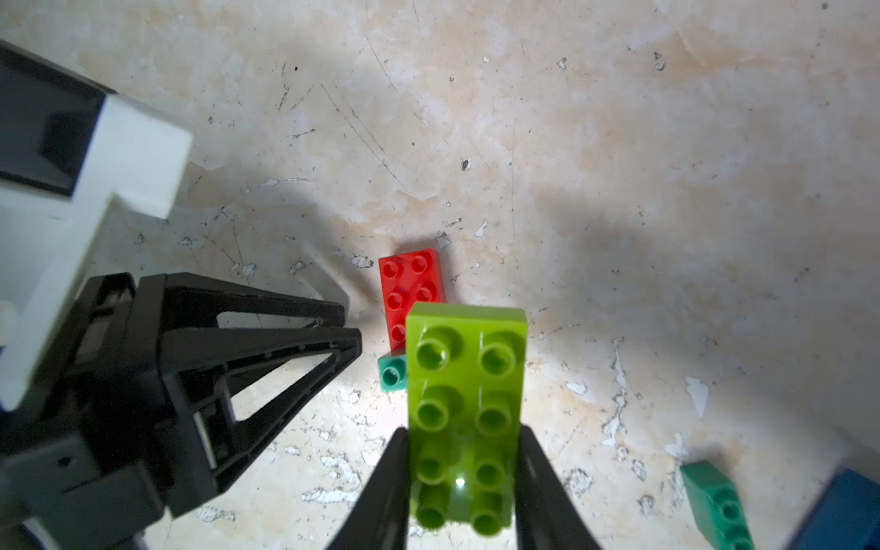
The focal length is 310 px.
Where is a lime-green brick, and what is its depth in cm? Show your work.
Location: (465, 342)
Edges: (452, 520), (468, 305)
Size in the image = √((468 - 452)² + (520 - 305)²) = 216 px
Actual size ≈ 5.7 cm
Distance = focal length · actual size / size in the image = 310 · 5.7 / 216 = 8.2 cm
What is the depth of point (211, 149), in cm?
20.9
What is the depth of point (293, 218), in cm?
19.9
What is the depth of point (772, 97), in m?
0.168
